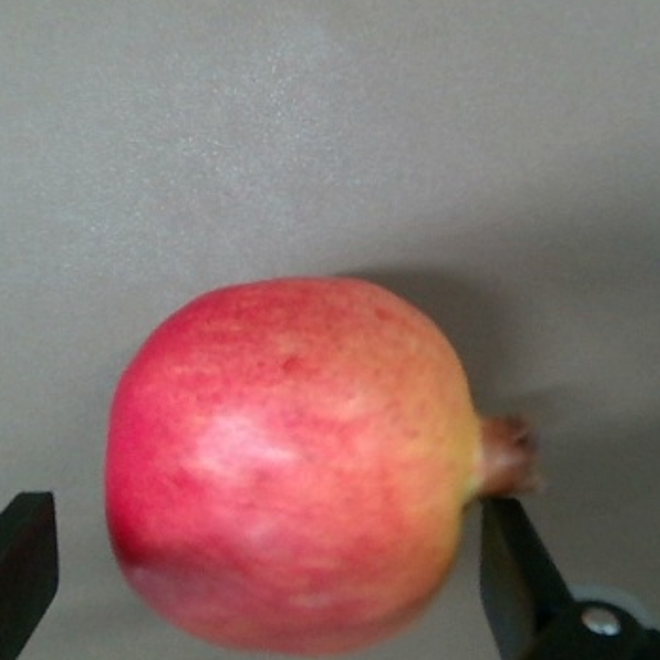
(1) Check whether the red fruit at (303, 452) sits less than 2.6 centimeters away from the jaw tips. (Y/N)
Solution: N
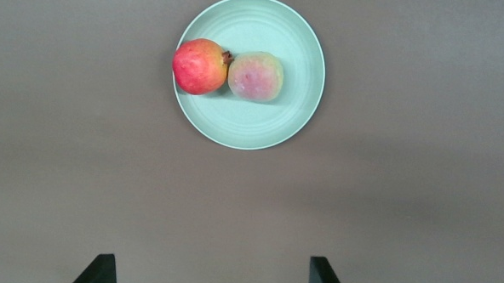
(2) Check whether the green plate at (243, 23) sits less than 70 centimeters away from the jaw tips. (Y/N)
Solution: Y
